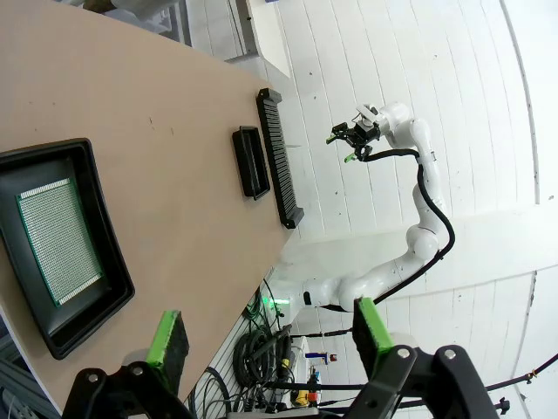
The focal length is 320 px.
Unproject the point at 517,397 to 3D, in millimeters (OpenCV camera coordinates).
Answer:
(2303, 1767, 1992)

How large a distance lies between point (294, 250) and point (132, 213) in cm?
198.4

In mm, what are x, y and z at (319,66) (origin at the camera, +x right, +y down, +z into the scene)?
(291, -1027, 2032)

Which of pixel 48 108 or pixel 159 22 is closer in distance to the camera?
pixel 48 108

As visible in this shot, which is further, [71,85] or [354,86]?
[354,86]

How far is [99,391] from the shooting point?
0.079 meters

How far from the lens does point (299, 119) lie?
216.4 centimetres

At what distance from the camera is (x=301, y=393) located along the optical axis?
1.162 m

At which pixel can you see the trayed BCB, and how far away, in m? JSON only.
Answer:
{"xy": [57, 240], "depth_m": 0.269}

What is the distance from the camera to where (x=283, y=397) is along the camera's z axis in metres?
1.101

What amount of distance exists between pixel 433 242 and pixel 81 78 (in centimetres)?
103.8

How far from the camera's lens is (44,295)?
24.1 centimetres

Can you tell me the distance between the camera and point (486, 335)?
2.134 metres

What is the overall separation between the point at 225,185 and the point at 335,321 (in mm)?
1929

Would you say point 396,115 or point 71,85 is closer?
point 71,85

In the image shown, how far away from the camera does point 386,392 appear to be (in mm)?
77

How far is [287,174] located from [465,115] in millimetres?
1536

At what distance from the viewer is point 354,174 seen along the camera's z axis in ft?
7.051
